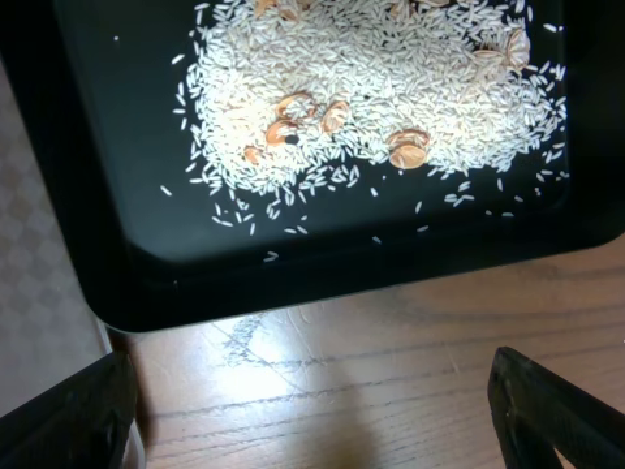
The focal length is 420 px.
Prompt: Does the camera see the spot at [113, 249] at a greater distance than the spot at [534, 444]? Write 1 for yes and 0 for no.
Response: 1

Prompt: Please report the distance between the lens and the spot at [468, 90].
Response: 219 millimetres

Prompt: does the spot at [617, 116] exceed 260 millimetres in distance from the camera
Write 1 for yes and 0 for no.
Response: 0

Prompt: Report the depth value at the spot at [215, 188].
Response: 228 millimetres

